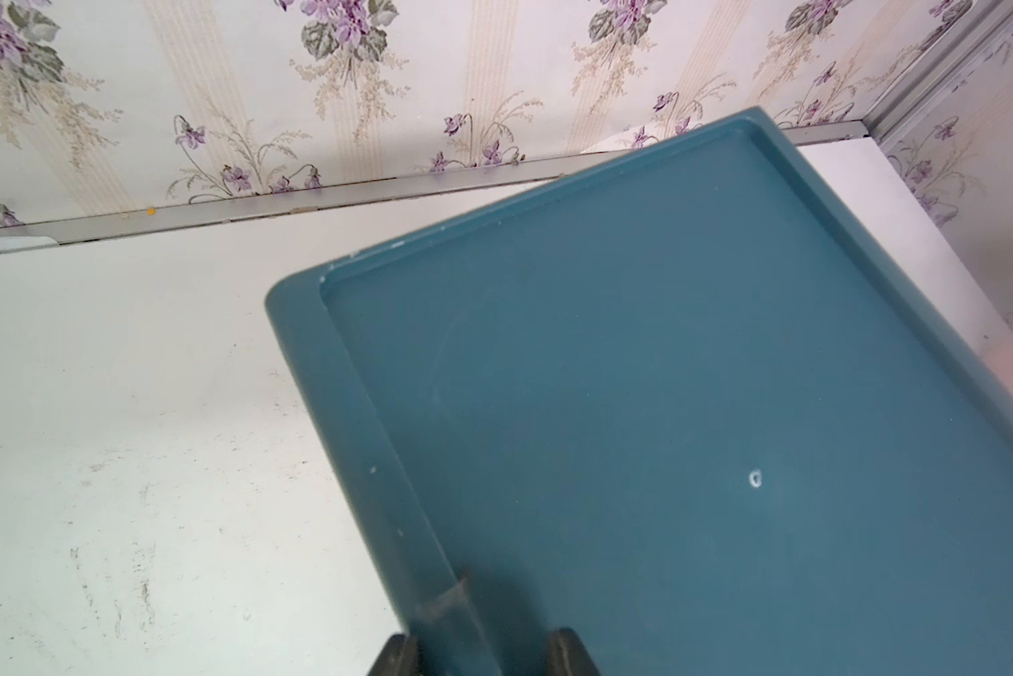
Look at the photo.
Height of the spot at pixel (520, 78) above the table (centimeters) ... 6.0
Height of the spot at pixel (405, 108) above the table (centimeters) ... 4.4
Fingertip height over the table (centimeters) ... 21.9
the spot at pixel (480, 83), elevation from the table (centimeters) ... 5.9
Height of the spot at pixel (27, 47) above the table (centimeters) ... 10.6
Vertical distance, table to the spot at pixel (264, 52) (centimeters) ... 9.3
